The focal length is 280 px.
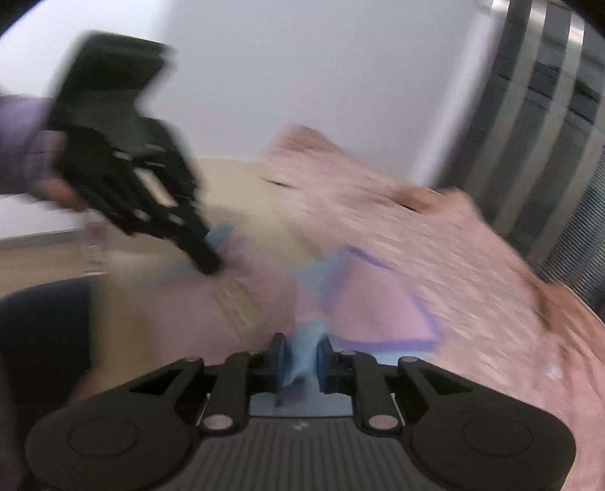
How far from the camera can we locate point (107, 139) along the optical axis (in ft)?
0.465

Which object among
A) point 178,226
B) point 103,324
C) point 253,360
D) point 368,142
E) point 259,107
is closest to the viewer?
point 253,360

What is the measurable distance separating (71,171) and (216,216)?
253mm

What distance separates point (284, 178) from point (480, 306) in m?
0.441

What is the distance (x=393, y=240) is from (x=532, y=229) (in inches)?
18.77

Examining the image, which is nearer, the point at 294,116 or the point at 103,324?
the point at 103,324

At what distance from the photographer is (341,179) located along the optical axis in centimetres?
64.7

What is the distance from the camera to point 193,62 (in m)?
0.404

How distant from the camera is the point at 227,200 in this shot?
0.428m

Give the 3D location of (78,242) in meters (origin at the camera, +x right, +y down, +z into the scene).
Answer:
(-1.009, -0.149, 0.976)

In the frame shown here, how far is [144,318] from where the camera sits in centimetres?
21.4

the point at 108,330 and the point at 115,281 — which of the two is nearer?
the point at 108,330

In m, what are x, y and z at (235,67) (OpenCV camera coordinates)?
(-0.136, -0.426, 0.450)

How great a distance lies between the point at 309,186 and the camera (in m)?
0.518

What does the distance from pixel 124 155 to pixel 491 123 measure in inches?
36.74

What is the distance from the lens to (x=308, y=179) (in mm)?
574

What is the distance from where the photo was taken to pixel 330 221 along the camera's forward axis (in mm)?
434

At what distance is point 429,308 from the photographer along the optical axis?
338mm

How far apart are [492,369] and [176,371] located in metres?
0.349

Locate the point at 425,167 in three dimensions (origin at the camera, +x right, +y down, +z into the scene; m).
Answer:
(0.443, -0.386, 0.884)

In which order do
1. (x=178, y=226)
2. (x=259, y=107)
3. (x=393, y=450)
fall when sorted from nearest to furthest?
(x=393, y=450) < (x=178, y=226) < (x=259, y=107)

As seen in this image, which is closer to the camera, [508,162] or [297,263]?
[297,263]

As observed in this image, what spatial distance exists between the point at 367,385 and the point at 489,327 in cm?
38.3
